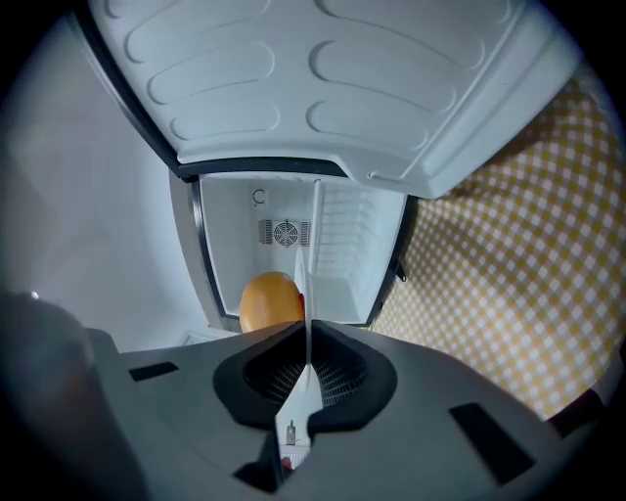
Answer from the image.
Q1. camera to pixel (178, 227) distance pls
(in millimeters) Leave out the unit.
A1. 1049

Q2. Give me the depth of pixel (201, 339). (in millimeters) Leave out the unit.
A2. 1369

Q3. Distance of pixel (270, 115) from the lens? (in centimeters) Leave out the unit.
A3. 13.0

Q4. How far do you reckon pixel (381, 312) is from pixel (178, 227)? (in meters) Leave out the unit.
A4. 1.586

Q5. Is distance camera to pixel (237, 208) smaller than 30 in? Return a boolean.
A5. True

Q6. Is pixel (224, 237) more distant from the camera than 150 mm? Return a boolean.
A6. True

